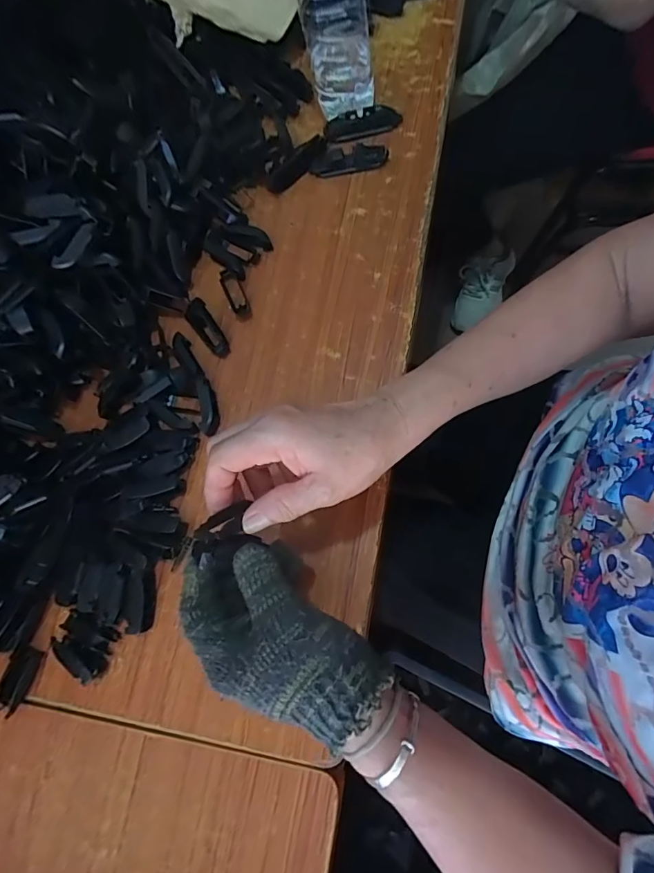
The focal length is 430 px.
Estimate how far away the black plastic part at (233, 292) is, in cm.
42.8
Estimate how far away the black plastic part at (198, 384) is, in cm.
40.3
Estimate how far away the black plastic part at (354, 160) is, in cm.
44.4
